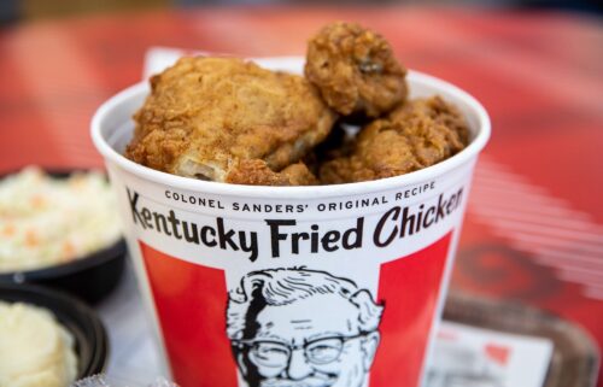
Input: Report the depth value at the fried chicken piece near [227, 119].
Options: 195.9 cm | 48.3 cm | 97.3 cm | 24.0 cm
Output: 48.3 cm
